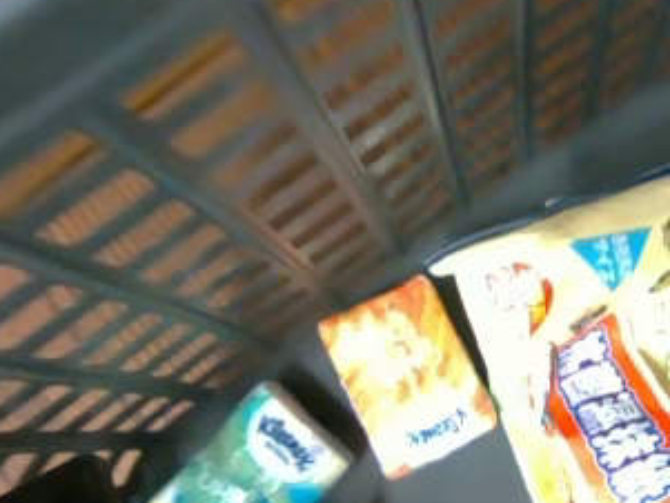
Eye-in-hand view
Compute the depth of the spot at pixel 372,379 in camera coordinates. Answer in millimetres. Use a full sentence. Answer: The spot at pixel 372,379 lies at roughly 313 mm from the camera.
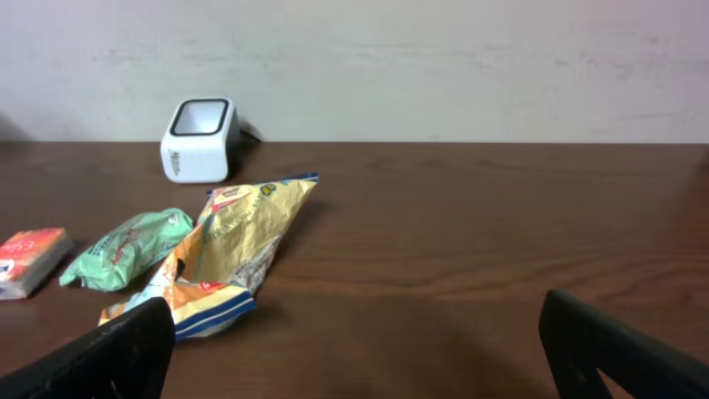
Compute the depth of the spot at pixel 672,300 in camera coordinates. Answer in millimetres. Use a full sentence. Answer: The spot at pixel 672,300 lies at roughly 300 mm from the camera.
